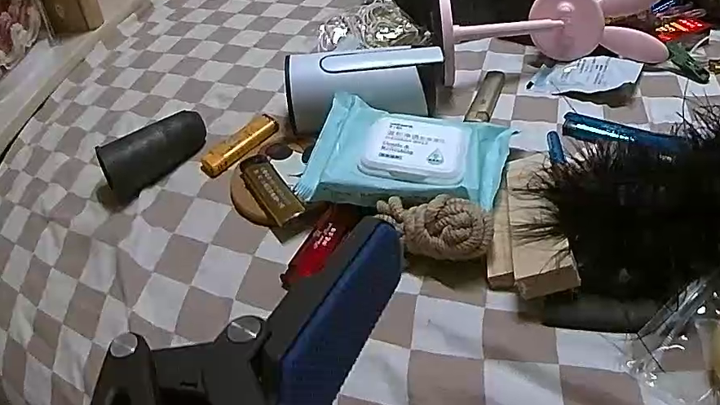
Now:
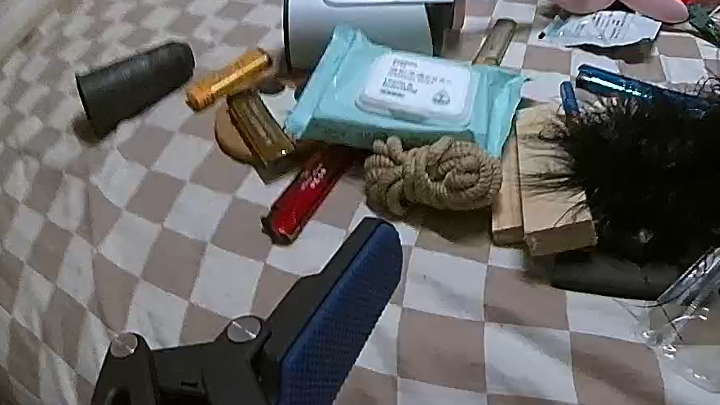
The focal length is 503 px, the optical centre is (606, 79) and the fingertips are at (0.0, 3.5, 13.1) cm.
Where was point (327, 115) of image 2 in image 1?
[333, 179]
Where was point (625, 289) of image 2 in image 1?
[609, 324]
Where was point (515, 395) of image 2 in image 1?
out of view
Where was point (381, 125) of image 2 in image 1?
[382, 186]
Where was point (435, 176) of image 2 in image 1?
[433, 231]
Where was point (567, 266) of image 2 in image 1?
[555, 305]
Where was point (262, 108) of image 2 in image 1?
[273, 173]
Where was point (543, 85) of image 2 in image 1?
[531, 136]
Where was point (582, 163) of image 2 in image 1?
[564, 213]
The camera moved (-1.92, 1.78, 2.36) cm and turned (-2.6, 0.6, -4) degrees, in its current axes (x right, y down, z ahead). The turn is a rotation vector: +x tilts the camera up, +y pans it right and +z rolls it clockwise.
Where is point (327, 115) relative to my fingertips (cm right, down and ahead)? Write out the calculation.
Same point in image 1: (333, 179)
Lens distortion: too large to triangulate
Depth by eye ≈ 25.8 cm
Right of the camera ≈ -16.1 cm
Down from the camera ≈ 2.1 cm
From the fingertips = (right, down, depth) - fingertips = (-16.1, 2.1, 25.8) - (0.0, 3.5, 13.1) = (-16.1, -1.4, 12.7) cm
If I closed now, would that point be between the fingertips? no
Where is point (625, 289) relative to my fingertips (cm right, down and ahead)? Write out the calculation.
Same point in image 1: (609, 324)
Lens distortion: too large to triangulate
Depth by eye ≈ 23.0 cm
Right of the camera ≈ 1.0 cm
Down from the camera ≈ 10.2 cm
From the fingertips = (right, down, depth) - fingertips = (1.0, 10.2, 23.0) - (0.0, 3.5, 13.1) = (1.0, 6.7, 9.9) cm
If I closed now, would that point be between the fingertips? no
